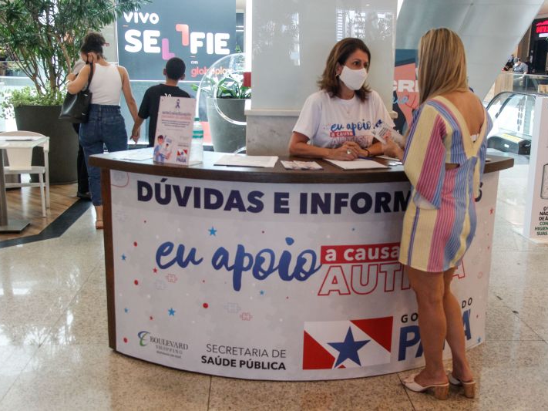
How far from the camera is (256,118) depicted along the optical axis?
12.3 ft

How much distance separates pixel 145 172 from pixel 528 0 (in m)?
8.35

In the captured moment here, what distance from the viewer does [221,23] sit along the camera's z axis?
10458 mm

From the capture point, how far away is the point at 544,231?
17.0 feet

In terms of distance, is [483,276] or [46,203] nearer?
[483,276]

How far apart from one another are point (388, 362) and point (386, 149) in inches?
42.8

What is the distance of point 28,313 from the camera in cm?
345

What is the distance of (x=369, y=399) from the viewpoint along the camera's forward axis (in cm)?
255

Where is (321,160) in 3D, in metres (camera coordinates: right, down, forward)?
(0.24, -0.23, 2.97)

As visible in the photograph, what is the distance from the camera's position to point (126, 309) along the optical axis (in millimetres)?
2866

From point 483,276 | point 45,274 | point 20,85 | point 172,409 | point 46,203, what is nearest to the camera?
point 172,409

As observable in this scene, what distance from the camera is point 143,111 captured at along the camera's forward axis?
198 inches

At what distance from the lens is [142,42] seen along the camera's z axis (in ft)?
33.6

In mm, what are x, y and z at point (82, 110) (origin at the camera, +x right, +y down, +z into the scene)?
(-1619, -800, 4938)

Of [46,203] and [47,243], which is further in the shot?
[46,203]

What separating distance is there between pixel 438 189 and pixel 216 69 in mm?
6377

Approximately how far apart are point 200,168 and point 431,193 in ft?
3.23

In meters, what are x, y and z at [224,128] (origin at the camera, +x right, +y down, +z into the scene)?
(-0.67, -1.05, 7.96)

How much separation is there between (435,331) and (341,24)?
2.10m

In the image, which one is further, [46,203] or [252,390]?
[46,203]

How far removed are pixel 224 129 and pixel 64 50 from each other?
2.23 metres

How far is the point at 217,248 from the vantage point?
260 cm

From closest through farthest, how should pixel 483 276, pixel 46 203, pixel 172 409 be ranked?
pixel 172 409, pixel 483 276, pixel 46 203
